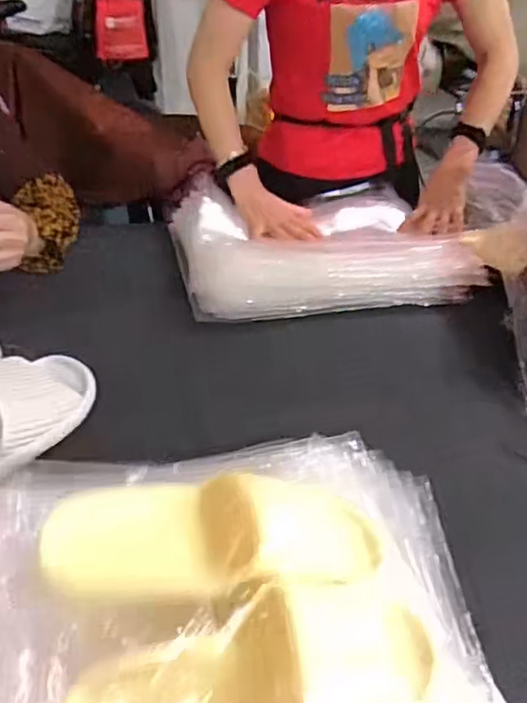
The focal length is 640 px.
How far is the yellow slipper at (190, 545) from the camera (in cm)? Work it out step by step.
Edge pixels: (39, 567), (372, 528)
True size across the line of sight ≈ 25.6 cm
Apparent size = √((372 − 39)² + (567 − 528)²) = 335 px
Distance = focal length × true size ÷ apparent size = 640 × 25.6 ÷ 335 = 48.9 cm
